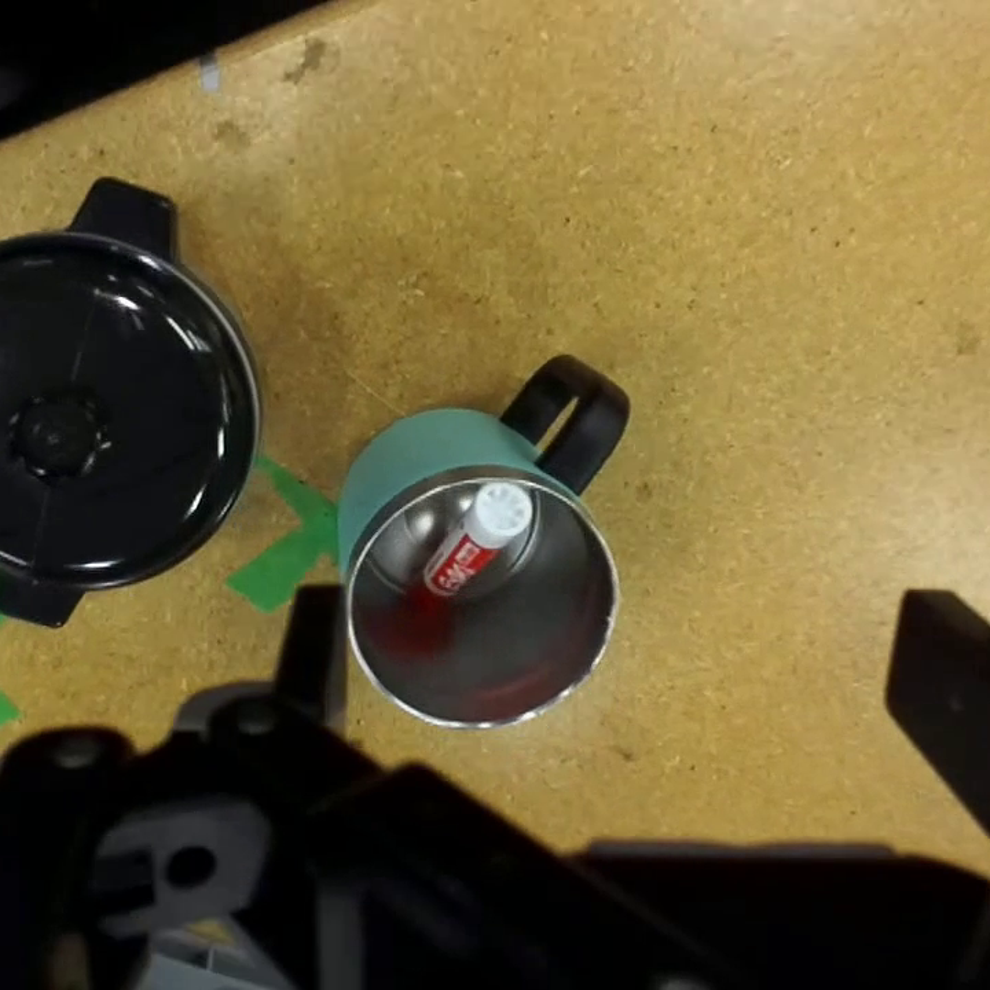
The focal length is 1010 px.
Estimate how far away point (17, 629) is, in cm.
42.3
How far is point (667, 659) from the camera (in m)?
0.464
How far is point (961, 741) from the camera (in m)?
0.140
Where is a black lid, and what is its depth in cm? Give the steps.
Position in the image: (73, 403)
Endpoints: (16, 574), (126, 245)
Size in pixels = √((126 - 16)² + (574 - 245)²) = 347 px
Physical size ≈ 11.7 cm
Distance = focal length × physical size / size in pixels = 1010 × 11.7 / 347 = 34.1 cm
